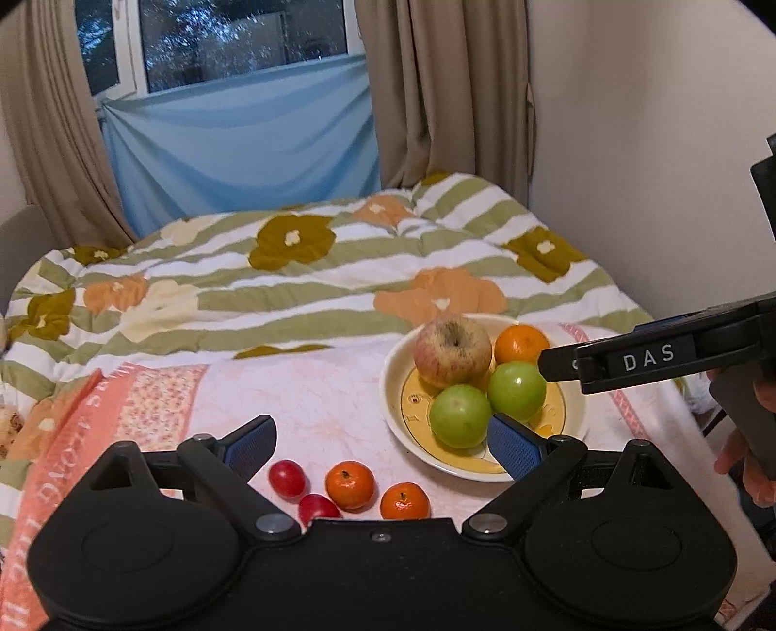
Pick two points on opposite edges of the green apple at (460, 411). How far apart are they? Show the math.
Physical size: about 5.2 cm
Edges: (451, 446), (468, 384)
Apparent size = sqrt((468 - 451)^2 + (446 - 384)^2) = 64 px
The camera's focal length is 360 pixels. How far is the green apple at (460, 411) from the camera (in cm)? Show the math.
Distance = focal length * physical size / apparent size = 360 * 5.2 / 64 = 29.2 cm
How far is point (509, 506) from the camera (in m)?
0.07
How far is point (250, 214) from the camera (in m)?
1.07
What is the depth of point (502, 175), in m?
1.36
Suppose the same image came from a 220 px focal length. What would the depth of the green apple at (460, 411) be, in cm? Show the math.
Distance = focal length * physical size / apparent size = 220 * 5.2 / 64 = 17.9 cm
